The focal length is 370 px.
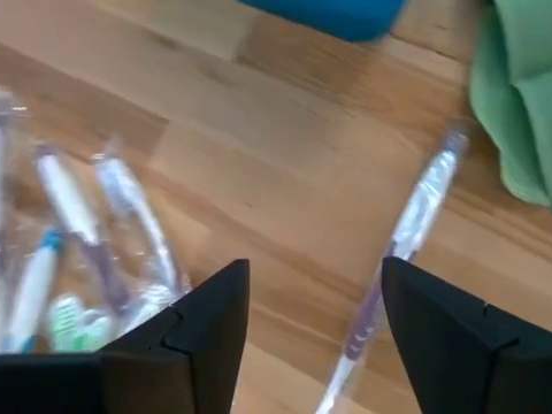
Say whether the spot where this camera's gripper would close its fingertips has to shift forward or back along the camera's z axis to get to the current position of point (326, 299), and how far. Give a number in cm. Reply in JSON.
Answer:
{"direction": "forward", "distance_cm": 6.7}

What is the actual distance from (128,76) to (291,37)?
95 millimetres

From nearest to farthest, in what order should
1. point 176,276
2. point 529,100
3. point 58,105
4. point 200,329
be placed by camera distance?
point 200,329
point 529,100
point 176,276
point 58,105

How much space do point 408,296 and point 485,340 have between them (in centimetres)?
2.6

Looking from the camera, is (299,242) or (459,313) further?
(299,242)

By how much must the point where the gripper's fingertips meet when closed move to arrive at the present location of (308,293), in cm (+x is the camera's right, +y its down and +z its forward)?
(0.2, 2.3, 6.9)

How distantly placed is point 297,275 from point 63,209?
0.13 metres

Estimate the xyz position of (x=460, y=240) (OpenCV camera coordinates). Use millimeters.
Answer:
(83, 15, 165)

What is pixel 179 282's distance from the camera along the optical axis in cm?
19.1

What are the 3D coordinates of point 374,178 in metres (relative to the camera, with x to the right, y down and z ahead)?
(0.047, -0.013, 0.176)

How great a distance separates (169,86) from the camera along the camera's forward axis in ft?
0.67

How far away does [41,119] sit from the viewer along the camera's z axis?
22.3cm

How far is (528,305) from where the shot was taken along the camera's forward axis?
0.16 m

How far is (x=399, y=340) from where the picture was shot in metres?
0.09

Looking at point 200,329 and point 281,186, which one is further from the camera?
point 281,186

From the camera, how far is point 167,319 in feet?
0.22

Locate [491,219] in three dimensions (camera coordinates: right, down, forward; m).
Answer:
(0.096, 0.005, 0.163)

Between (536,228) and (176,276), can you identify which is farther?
(176,276)

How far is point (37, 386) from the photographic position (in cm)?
3.5

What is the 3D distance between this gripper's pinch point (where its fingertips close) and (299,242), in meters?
0.07

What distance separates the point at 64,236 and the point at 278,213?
0.12m

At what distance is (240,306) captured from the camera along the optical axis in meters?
0.09

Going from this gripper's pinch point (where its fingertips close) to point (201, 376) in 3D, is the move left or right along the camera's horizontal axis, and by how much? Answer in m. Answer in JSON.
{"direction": "left", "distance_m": 0.026}

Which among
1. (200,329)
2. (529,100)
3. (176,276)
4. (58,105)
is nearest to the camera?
(200,329)

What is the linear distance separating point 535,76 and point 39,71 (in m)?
0.27

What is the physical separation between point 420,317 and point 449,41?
5.83 inches

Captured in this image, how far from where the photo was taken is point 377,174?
17.6cm
